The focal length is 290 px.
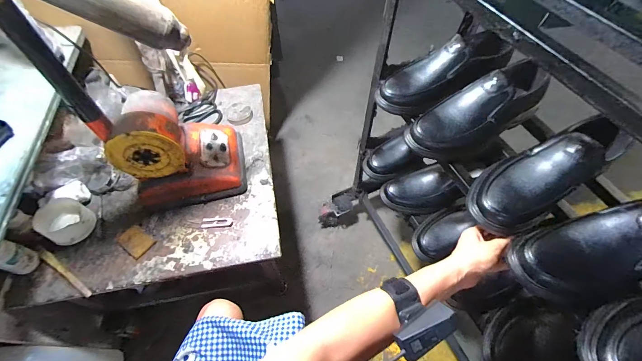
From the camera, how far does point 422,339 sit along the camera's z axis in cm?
31.2

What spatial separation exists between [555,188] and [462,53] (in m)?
0.27

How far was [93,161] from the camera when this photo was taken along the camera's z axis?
0.69 meters

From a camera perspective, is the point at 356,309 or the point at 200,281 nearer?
the point at 356,309

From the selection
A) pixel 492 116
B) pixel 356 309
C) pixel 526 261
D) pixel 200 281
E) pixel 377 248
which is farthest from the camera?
pixel 377 248

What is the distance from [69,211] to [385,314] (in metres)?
0.72

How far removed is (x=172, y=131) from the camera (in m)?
0.57

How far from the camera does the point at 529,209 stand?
40.7cm

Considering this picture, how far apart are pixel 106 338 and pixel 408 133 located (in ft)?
3.08

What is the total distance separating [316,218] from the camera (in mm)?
1079

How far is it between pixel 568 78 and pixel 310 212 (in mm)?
877

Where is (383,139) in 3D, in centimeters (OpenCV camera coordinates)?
(17.6, -11.5, 82.1)

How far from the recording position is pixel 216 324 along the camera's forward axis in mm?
519

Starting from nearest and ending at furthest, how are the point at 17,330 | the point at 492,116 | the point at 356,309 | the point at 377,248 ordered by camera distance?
the point at 356,309 < the point at 492,116 < the point at 17,330 < the point at 377,248

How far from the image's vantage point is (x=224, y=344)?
50.5cm

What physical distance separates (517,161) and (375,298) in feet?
0.97

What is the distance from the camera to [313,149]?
50.05 inches

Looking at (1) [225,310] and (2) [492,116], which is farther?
(1) [225,310]

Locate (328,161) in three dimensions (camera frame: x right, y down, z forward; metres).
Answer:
(0.032, -0.080, 1.241)

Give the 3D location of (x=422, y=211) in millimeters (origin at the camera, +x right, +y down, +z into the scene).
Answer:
(237, 74, 685)

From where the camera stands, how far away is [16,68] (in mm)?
652

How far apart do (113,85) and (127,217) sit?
43.2cm

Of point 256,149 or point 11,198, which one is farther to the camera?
point 256,149
